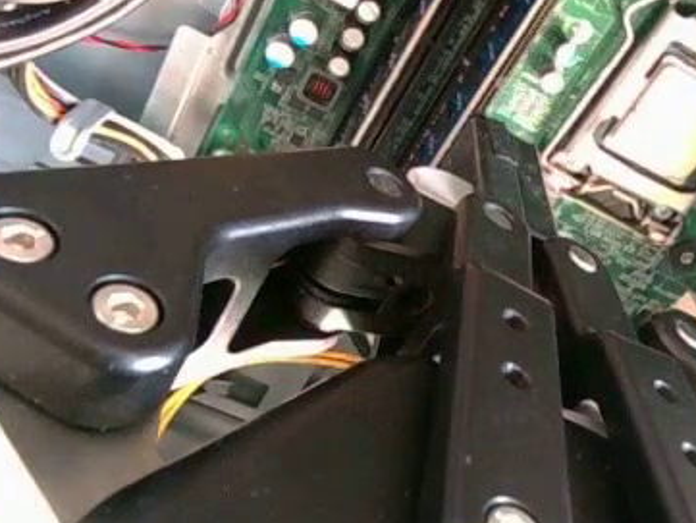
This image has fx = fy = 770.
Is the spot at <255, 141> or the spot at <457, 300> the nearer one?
The spot at <457, 300>.

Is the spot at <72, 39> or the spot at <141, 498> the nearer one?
The spot at <141, 498>.

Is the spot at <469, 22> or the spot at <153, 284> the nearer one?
The spot at <153, 284>.

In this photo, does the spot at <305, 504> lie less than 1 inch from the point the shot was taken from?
No.

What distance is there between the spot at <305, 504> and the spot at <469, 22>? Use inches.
6.5 inches.

